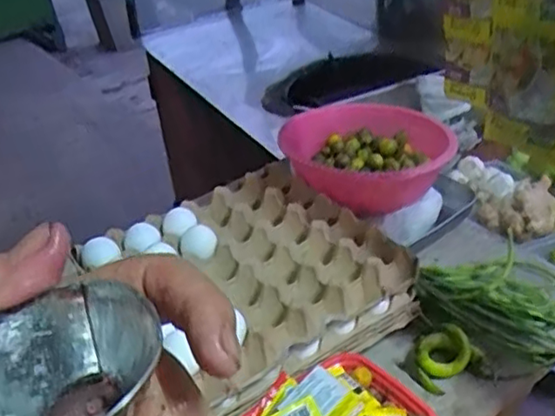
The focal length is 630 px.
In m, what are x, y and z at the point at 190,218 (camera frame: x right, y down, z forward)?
(-0.102, 0.012, 0.748)

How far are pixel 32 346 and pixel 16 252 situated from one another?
29 mm

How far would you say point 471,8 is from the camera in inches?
21.83

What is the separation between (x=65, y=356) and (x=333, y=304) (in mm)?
472

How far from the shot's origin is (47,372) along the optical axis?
194 millimetres

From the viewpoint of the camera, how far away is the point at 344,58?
60.83 inches

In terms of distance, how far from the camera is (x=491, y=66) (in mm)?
565

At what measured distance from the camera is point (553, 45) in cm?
50.0

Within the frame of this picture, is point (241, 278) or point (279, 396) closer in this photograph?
point (279, 396)

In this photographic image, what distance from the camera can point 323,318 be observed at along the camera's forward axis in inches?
25.46

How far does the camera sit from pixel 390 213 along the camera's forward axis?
2.650ft

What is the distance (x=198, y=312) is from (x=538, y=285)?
2.216 ft

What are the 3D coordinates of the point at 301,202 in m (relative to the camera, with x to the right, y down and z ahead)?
(0.031, -0.007, 0.803)

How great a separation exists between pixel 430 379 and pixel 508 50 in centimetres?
34.3

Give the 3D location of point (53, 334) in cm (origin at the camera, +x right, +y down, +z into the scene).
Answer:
(-6.8, 3.8, 19.5)

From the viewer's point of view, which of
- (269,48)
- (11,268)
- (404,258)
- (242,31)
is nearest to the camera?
(11,268)

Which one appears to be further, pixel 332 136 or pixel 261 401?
pixel 332 136

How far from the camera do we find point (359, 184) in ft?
2.604

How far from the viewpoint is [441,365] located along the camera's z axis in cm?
66.2

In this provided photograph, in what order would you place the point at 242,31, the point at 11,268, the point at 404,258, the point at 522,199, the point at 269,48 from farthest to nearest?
the point at 242,31, the point at 269,48, the point at 522,199, the point at 404,258, the point at 11,268

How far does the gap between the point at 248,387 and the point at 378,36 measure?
1273 millimetres

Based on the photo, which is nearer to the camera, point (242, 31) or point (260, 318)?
point (260, 318)

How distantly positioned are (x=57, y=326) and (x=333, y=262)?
0.523m
